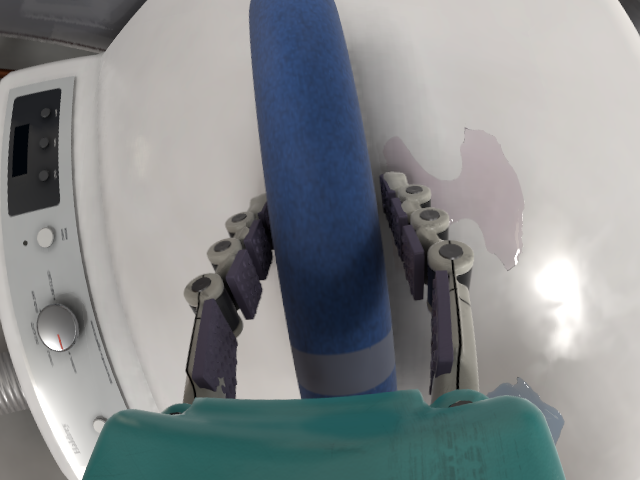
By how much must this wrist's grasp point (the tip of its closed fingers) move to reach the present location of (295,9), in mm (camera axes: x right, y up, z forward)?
(-15, 89, -42)

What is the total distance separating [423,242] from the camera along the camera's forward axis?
0.102 m

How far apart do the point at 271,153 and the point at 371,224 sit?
48 millimetres

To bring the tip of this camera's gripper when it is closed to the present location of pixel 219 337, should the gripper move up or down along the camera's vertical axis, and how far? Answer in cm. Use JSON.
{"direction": "down", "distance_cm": 4.1}

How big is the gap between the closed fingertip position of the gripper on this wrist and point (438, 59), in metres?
0.116

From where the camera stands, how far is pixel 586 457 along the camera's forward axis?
11.8cm

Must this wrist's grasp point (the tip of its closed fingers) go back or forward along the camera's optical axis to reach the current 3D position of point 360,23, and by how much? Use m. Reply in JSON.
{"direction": "forward", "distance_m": 0.019}

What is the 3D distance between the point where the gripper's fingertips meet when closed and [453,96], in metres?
0.100

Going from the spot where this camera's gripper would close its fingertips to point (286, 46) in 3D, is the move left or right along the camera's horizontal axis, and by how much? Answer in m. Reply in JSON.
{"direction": "left", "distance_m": 0.018}

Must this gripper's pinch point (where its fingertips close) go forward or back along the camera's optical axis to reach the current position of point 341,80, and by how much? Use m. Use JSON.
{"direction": "back", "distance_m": 0.035}

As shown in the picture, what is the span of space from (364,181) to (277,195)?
35 millimetres

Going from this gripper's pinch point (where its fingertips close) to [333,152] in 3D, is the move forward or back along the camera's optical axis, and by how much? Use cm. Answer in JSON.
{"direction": "back", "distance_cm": 3.9}

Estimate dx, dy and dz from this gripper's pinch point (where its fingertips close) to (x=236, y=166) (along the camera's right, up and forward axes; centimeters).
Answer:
(-6.8, 4.5, 7.4)

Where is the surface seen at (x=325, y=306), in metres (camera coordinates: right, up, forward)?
(0.002, -0.025, 0.112)

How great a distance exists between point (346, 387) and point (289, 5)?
163 mm

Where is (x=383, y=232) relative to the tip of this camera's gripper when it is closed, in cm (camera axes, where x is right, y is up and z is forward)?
(3.3, -0.7, 2.8)

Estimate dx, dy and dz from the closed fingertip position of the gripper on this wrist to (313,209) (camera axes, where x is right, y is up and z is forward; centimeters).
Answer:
(-0.7, 0.0, -3.9)

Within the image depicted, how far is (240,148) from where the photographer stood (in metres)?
0.220

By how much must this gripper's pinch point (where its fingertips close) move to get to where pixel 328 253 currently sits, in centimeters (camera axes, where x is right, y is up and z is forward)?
(-0.1, -1.6, -3.9)

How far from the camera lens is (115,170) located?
317 mm
